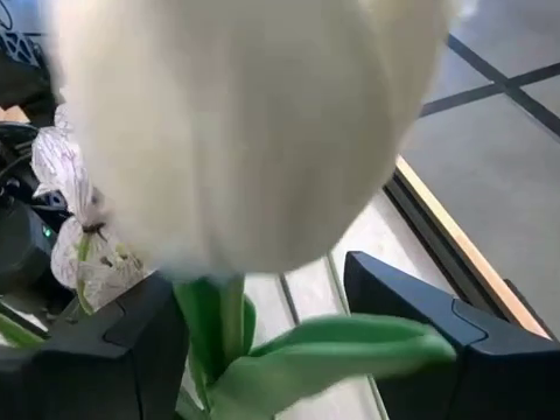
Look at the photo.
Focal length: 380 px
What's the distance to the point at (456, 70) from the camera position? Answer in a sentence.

The point at (456, 70) sits about 181cm away.

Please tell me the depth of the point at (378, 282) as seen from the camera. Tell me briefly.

About 9cm from the camera.

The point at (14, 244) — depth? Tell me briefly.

22cm.

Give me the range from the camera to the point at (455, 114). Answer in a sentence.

It's roughly 164cm from the lens.

